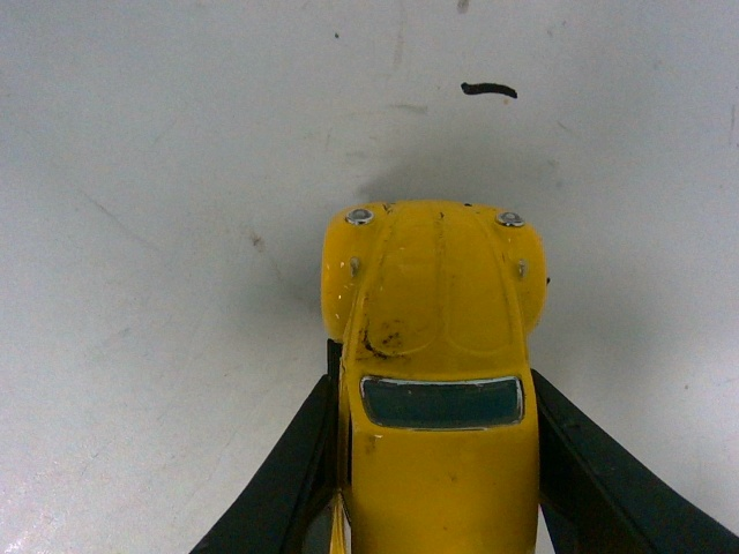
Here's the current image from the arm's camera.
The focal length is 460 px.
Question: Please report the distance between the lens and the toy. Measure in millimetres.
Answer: It's roughly 82 millimeters from the lens.

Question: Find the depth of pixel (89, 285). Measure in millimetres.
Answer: The depth is 103 millimeters.

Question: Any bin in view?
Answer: no

